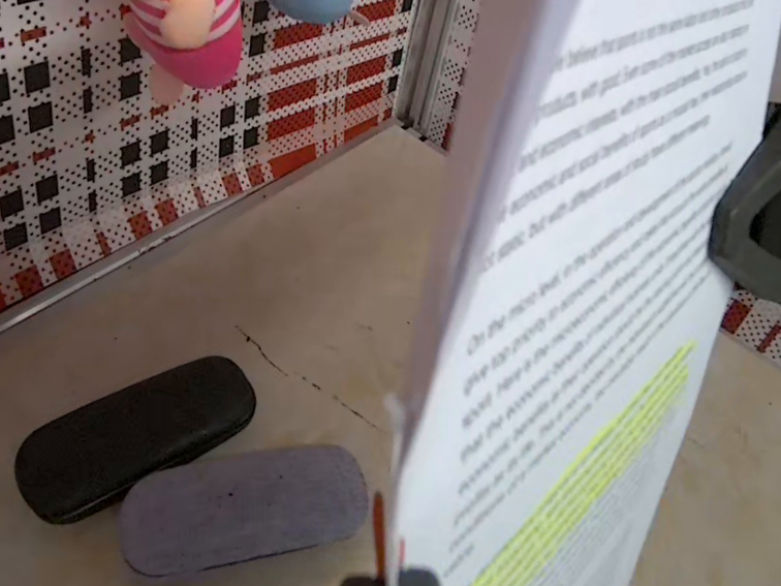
Mirror this picture across its vertical midline: is the black case @ x=176, y=414 now left or right of centre?
Right.
Would cropping away the left half of this picture keep the black case @ x=176, y=414 in view?
No.
